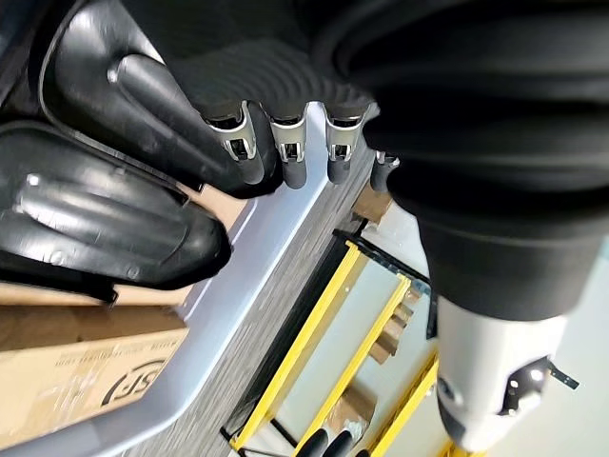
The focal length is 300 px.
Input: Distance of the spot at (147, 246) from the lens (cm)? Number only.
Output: 36.8
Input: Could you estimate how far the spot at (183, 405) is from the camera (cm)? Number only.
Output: 49.7
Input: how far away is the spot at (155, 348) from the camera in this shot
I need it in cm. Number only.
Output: 43.2
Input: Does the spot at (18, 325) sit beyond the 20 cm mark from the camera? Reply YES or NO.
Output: YES
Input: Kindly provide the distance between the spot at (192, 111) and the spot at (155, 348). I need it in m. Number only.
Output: 0.328
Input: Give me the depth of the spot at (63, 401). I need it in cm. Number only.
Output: 34.2
